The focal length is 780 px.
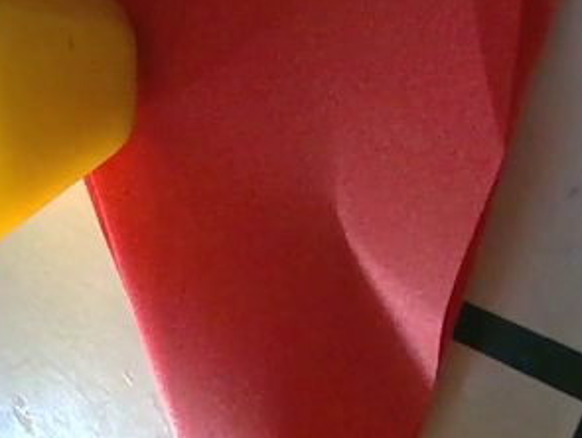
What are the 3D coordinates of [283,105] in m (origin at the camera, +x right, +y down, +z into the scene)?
(-0.001, -0.012, 0.083)

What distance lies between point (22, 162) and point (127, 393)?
0.136 feet

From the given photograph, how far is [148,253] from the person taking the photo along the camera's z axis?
0.324ft

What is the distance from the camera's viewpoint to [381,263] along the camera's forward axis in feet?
0.256

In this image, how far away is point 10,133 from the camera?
80 millimetres

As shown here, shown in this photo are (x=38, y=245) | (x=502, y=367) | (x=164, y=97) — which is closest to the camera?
(x=502, y=367)

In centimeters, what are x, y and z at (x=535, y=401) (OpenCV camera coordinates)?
(2.2, 1.6, 7.1)

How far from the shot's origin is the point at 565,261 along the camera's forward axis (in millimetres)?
68

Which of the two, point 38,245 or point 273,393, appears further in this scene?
point 38,245

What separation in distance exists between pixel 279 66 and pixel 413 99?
0.016m

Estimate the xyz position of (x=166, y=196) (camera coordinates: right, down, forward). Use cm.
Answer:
(-1.5, -0.3, 9.5)

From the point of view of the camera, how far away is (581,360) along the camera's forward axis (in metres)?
0.068

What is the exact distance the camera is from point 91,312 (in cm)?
11.2

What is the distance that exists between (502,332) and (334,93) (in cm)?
2.8

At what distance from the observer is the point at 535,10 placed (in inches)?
2.65

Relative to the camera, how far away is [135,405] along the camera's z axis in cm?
10.8

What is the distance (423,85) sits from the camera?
0.074m

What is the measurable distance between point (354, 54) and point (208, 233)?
27 mm

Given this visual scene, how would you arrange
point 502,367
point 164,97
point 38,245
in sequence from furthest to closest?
point 38,245 > point 164,97 > point 502,367

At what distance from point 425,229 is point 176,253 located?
0.034 metres

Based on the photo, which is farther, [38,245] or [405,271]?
[38,245]

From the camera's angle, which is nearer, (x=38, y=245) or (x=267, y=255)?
(x=267, y=255)
